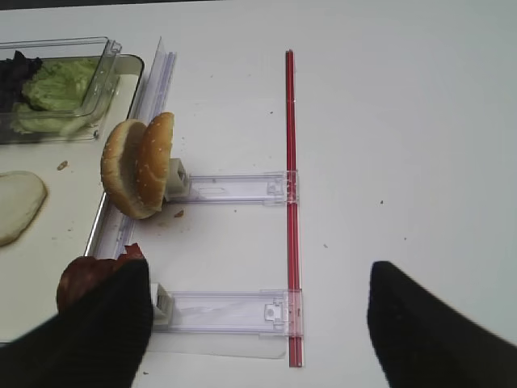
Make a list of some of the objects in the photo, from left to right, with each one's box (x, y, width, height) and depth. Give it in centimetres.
1. clear plastic container: [0, 37, 121, 107], 48.4 cm
2. white tray: [0, 56, 144, 286], 37.1 cm
3. green lettuce: [11, 103, 81, 33], 46.0 cm
4. green lettuce: [22, 58, 76, 53], 48.7 cm
5. dark red round food: [57, 256, 59, 56], 29.7 cm
6. clear plastic rail: [151, 284, 152, 53], 33.1 cm
7. clear plastic rail: [165, 171, 133, 34], 40.7 cm
8. red strip: [286, 50, 17, 317], 31.0 cm

